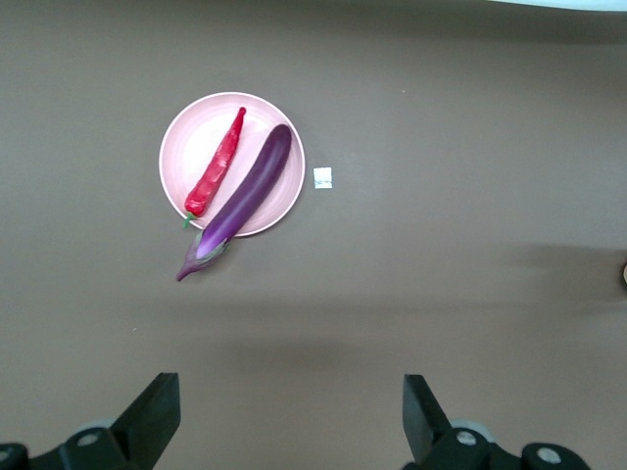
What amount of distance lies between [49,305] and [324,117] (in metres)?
0.476

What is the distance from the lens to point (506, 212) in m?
0.570

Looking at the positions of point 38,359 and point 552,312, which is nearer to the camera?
point 38,359

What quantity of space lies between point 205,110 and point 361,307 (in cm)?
36.0

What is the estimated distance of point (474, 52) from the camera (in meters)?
0.560

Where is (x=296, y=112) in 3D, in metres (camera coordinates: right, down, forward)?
(-0.029, -0.184, 0.549)

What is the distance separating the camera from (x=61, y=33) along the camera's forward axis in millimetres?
525

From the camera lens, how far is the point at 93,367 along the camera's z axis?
0.542 meters

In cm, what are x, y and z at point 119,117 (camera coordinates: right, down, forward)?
(-28.0, -17.2, 53.3)

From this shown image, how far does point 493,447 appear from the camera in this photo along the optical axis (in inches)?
3.99

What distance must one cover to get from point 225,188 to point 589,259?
1.840 ft

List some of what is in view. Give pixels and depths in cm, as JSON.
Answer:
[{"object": "small white tag", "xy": [323, 177], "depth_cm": 55.3}]

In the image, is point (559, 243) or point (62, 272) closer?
point (62, 272)

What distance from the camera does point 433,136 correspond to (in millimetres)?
560

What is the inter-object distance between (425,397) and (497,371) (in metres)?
0.530

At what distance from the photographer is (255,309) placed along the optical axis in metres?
0.553

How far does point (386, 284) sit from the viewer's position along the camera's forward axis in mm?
563
